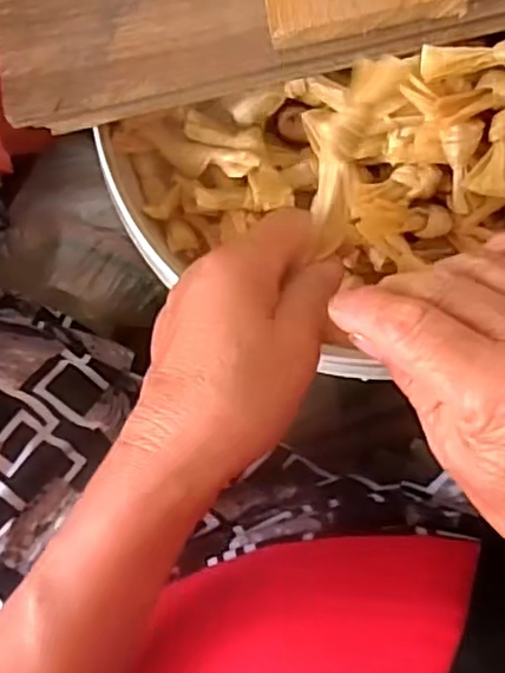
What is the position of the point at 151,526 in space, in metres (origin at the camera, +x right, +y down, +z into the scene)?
(-0.036, 0.067, 0.272)

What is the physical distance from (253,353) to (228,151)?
6.41 inches

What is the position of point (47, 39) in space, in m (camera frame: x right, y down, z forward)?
(-0.107, -0.155, 0.373)

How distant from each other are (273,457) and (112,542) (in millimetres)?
176

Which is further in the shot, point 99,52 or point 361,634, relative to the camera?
point 99,52

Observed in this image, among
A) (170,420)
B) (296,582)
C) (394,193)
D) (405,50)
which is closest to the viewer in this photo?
(170,420)

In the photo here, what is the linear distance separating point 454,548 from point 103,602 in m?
0.14

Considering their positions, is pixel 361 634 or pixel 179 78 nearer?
pixel 361 634

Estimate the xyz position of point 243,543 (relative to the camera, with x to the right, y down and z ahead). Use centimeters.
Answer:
(-0.5, 10.1, 37.4)

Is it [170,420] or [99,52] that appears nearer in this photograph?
[170,420]

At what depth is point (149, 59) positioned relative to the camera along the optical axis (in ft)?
1.18

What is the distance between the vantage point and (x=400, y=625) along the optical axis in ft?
0.94

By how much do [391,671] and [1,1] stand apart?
353 mm

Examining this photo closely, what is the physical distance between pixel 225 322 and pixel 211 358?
1.5cm

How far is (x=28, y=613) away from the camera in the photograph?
0.28 m

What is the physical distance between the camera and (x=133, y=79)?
0.36 m

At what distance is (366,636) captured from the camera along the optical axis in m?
0.28

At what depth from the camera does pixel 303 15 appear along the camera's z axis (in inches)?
12.97

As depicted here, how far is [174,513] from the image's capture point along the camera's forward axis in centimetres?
27.3

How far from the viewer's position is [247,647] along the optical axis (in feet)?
0.96

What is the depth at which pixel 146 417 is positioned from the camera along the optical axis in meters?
0.28

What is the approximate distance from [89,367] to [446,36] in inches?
10.23

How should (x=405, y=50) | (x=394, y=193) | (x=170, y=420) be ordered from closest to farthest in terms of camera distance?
(x=170, y=420) < (x=405, y=50) < (x=394, y=193)
